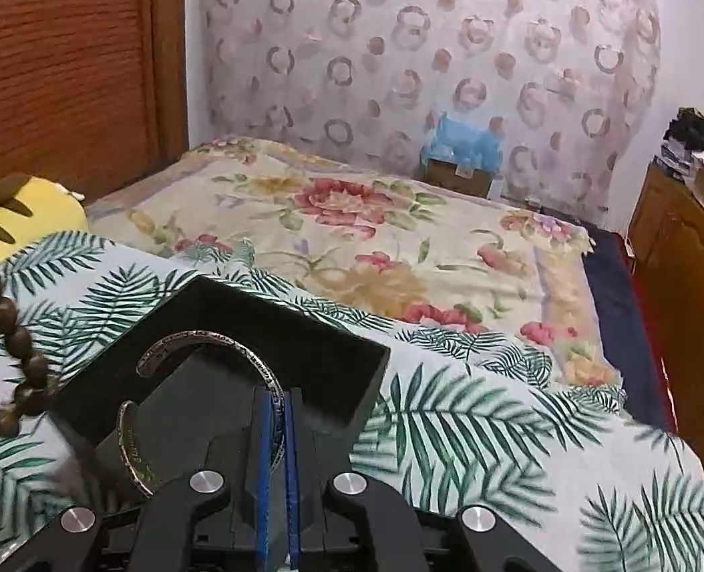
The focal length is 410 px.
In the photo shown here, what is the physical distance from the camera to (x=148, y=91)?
3.585ft

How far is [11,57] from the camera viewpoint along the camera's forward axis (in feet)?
1.88

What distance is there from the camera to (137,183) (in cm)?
104.2

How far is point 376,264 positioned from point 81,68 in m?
0.92

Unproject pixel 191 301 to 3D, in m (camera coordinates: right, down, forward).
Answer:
(-0.097, 0.009, 0.237)

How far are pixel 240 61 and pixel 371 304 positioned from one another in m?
1.76

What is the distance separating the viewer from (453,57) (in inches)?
66.07

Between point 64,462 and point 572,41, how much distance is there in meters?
2.14

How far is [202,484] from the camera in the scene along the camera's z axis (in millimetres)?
72

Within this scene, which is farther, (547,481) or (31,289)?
(31,289)

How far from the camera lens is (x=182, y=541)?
0.185 feet

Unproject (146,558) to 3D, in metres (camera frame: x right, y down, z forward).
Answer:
(-0.032, 0.045, 0.050)

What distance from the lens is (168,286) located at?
31.5 centimetres

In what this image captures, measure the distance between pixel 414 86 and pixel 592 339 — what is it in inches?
57.94

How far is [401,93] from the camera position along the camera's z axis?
1.83 metres

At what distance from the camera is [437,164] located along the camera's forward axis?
176.9 centimetres

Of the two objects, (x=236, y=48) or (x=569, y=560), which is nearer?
(x=569, y=560)

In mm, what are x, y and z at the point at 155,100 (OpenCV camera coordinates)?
(-621, -624, 1146)

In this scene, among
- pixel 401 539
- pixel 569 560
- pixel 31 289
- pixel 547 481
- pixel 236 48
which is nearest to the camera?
pixel 401 539

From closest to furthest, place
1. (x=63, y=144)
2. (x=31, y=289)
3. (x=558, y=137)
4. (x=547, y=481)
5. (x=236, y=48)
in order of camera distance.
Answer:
(x=547, y=481) < (x=31, y=289) < (x=63, y=144) < (x=558, y=137) < (x=236, y=48)

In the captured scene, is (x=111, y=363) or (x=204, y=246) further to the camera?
(x=204, y=246)

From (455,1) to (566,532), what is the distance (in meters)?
2.00

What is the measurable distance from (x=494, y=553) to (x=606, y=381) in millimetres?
785
